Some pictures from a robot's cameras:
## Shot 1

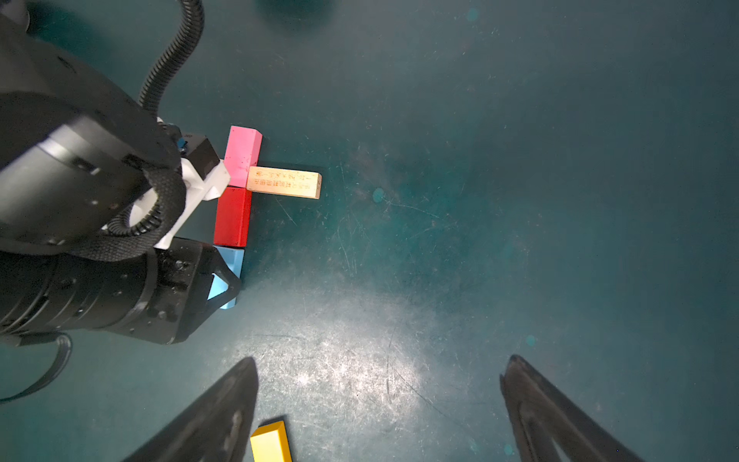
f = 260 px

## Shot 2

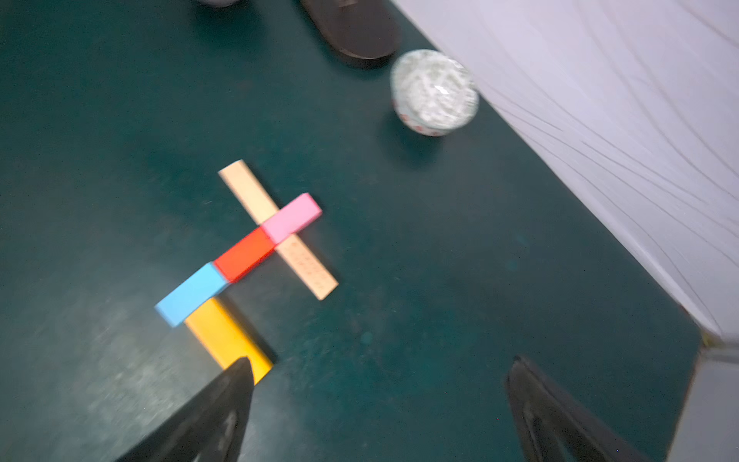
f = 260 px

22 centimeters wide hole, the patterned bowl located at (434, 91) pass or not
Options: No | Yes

Yes

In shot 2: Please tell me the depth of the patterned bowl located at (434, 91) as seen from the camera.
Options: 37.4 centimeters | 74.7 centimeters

37.4 centimeters

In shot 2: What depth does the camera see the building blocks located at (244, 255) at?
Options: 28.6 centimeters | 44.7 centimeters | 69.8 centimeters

28.6 centimeters

